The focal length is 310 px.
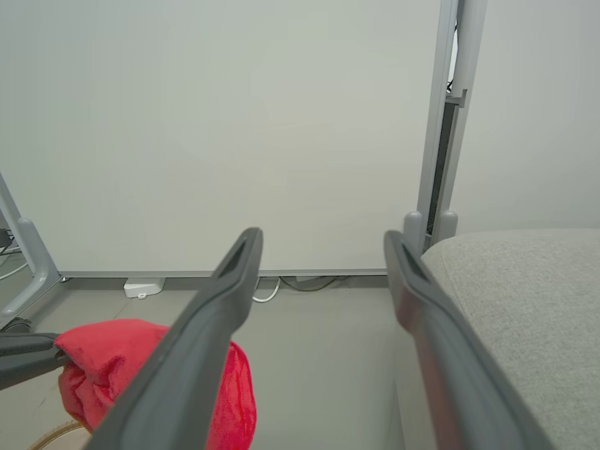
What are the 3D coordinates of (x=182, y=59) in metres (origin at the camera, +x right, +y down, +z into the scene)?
(-0.220, -0.309, 0.584)

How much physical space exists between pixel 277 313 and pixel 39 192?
63.6 centimetres

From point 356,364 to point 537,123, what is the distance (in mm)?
614

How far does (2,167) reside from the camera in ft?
2.41

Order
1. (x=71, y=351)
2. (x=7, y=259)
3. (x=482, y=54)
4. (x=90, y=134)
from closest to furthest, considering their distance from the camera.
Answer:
(x=71, y=351) → (x=482, y=54) → (x=90, y=134) → (x=7, y=259)

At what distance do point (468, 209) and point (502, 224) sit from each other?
98 millimetres

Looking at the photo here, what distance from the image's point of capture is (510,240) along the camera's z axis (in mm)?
365

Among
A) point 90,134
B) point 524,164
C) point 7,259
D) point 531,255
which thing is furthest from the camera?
point 7,259

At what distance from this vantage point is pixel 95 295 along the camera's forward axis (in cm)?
89.3

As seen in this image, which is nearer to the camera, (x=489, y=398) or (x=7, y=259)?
(x=489, y=398)

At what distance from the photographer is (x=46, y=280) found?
847mm

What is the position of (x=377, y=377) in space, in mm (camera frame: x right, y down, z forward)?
(156, 307, 607)

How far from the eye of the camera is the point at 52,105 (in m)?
0.65

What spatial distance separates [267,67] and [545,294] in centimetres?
55.6

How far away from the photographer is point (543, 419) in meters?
0.19

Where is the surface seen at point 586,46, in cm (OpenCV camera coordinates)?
(51.5, -32.4, 48.8)

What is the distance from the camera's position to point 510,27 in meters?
0.49

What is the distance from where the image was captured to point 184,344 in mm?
68

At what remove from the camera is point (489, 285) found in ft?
0.99

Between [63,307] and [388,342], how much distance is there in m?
0.86

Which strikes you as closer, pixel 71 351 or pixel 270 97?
pixel 71 351

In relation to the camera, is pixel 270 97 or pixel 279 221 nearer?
pixel 270 97

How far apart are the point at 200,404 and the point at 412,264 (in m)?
0.06
